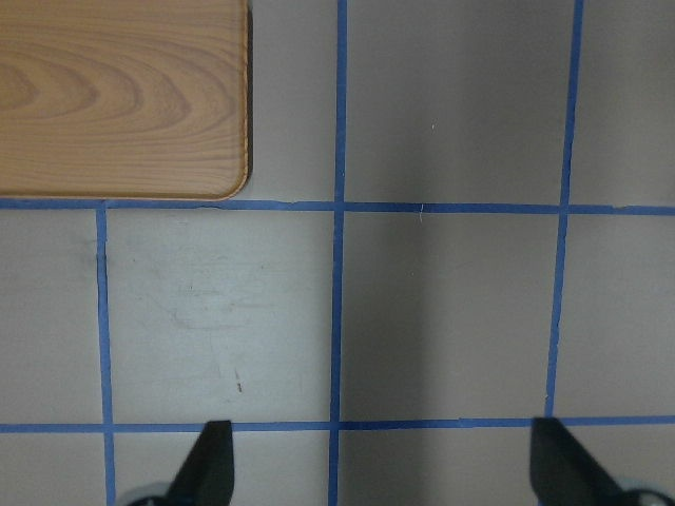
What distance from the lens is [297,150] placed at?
19.55 inches

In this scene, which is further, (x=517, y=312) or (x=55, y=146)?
(x=517, y=312)

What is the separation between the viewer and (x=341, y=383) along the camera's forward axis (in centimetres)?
52.8

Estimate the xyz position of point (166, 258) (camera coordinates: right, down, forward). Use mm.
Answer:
(-181, 7, 501)

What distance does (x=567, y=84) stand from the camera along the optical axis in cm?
50.6

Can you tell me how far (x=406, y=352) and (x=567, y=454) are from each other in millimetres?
410

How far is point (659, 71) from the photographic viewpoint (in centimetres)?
51.1

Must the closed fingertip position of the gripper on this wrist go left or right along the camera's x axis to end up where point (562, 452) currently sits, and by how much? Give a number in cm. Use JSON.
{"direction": "right", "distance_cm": 4.5}

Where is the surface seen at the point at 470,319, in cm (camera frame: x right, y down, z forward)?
(13.9, 7.3, 52.8)

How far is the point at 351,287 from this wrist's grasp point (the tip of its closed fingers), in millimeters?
356

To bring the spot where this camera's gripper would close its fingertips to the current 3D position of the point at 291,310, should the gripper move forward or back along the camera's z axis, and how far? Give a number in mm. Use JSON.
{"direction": "forward", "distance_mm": 355}

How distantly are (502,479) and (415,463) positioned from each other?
0.340ft

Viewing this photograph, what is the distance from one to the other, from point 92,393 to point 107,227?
0.581 ft

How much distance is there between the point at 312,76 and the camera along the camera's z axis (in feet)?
1.606

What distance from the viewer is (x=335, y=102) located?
49.4cm

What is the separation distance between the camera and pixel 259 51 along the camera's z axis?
0.483 metres

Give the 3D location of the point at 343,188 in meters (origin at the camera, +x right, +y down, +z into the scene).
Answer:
(0.001, -0.066, 0.504)

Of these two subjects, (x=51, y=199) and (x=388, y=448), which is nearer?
(x=51, y=199)

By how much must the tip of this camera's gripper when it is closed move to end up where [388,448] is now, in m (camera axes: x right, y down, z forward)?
(0.040, 0.159, 0.379)

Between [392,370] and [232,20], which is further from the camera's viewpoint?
[392,370]

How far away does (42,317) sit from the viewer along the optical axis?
19.68 inches

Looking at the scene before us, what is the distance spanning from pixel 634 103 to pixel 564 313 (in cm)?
23.4

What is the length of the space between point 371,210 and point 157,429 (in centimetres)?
32.7

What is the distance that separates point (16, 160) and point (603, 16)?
0.611 metres

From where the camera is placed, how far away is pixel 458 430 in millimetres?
542
